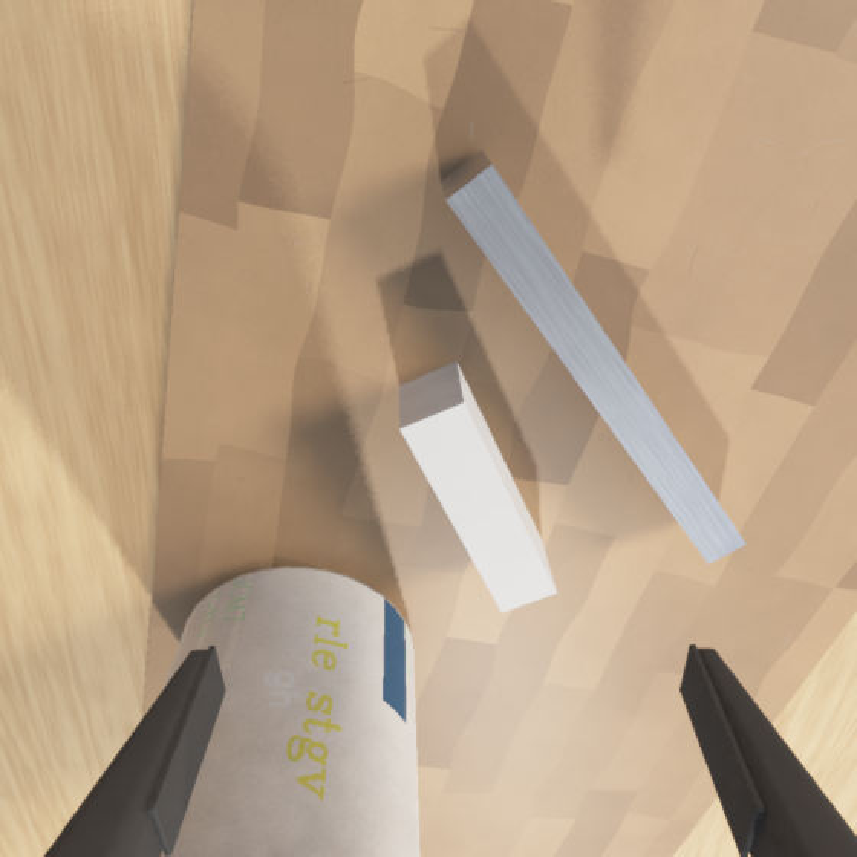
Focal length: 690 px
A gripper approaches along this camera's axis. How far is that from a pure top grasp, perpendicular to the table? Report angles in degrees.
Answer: 30
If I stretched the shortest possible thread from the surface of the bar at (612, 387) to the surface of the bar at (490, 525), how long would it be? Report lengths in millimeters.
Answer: 23
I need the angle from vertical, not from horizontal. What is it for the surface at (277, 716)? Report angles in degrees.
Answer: 0
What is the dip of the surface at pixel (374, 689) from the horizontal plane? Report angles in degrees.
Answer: 90
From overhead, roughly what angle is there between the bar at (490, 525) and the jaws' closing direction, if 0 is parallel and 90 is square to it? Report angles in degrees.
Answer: 67
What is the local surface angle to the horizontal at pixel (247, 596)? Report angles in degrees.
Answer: 90
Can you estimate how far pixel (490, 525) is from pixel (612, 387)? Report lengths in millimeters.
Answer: 47
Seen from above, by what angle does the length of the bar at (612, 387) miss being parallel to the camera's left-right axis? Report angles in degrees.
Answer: 53
